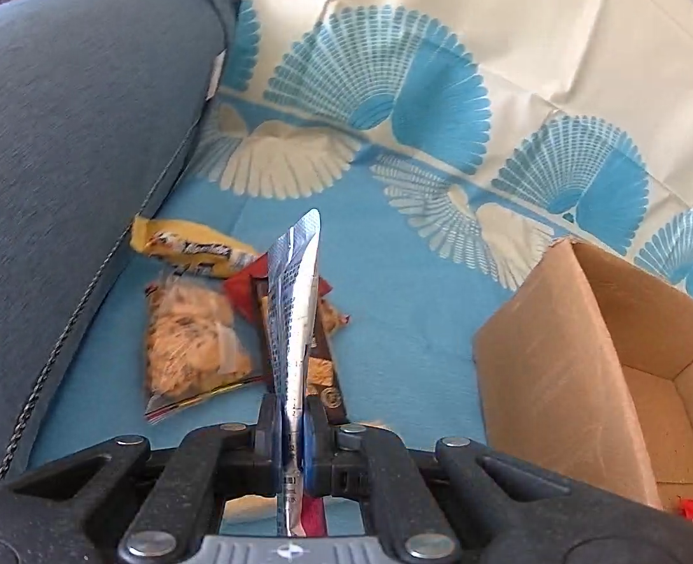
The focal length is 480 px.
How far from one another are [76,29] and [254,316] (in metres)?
0.232

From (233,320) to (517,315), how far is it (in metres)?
0.216

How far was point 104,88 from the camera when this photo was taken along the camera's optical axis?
0.238m

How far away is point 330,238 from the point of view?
437mm

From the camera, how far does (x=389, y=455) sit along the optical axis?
0.092 meters

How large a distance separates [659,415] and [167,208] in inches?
20.65

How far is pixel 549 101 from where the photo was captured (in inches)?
20.68

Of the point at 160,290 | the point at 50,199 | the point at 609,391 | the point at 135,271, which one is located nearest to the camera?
the point at 50,199

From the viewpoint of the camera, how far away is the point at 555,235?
0.612m

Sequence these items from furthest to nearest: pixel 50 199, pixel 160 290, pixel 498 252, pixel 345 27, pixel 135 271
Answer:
pixel 498 252 → pixel 345 27 → pixel 135 271 → pixel 160 290 → pixel 50 199

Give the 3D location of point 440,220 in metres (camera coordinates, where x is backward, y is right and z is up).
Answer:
(-0.532, 0.108, 0.070)

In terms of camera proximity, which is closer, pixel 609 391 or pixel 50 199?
pixel 50 199

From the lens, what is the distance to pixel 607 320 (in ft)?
1.270

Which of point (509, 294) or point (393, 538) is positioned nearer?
point (393, 538)

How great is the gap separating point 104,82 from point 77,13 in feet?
0.280

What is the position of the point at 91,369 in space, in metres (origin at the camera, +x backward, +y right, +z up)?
(-0.266, -0.162, -0.056)

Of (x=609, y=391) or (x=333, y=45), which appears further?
(x=333, y=45)

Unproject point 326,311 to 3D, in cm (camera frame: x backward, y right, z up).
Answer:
(-35.6, -1.5, -2.2)

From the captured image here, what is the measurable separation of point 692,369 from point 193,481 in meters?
0.553

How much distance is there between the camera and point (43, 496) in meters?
0.068

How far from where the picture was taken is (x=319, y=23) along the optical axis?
0.455 m

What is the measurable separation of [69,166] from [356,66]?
363 millimetres

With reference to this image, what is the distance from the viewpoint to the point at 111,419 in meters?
0.248
